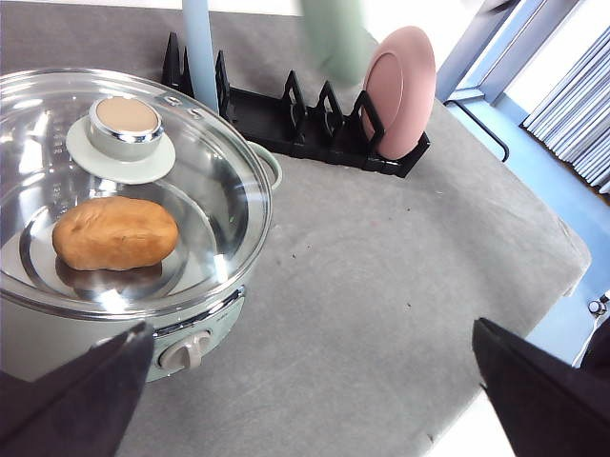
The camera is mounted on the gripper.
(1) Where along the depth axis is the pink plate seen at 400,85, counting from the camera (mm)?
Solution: Roughly 636 mm
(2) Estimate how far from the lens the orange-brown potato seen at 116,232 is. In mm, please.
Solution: Roughly 346 mm
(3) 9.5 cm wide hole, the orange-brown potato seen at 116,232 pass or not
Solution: Yes
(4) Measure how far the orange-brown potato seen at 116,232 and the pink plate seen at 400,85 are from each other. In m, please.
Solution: Roughly 0.457 m
